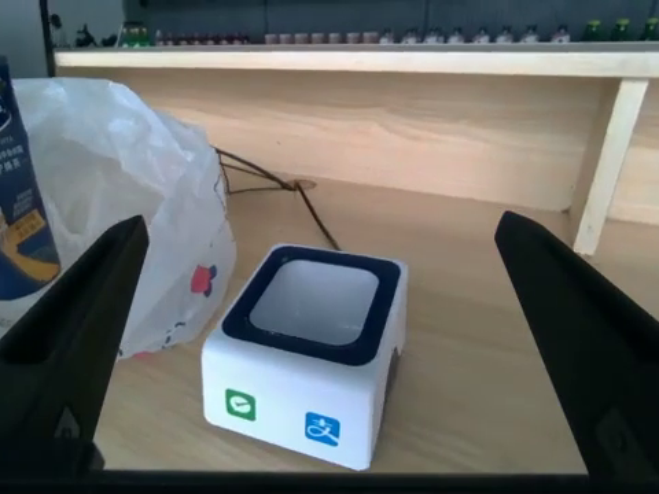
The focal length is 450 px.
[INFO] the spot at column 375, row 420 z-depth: 9.3 in
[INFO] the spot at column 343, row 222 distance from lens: 20.6 in
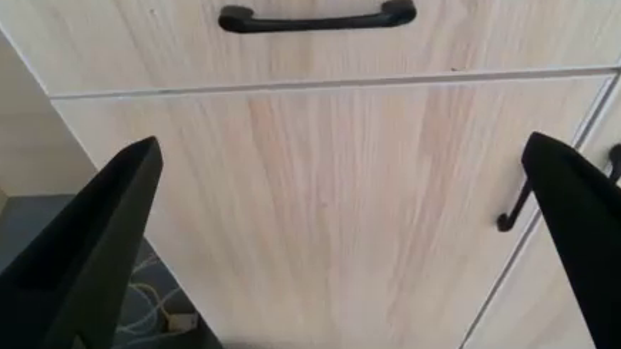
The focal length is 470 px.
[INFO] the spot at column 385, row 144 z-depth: 16.2 in
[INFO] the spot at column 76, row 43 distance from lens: 12.3 in
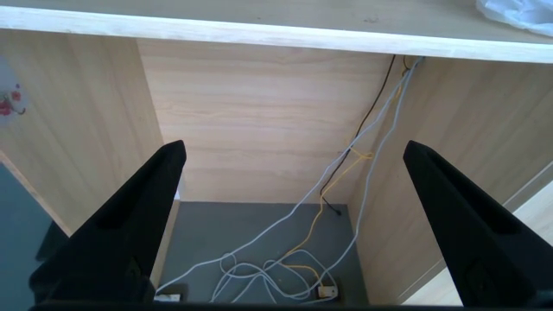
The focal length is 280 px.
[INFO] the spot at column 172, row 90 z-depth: 32.5 in
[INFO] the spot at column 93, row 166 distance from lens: 22.1 in
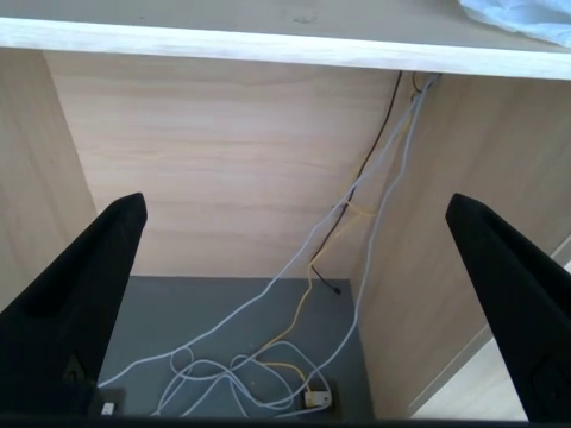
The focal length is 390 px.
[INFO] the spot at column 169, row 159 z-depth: 35.9 in
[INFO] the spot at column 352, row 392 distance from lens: 41.5 in
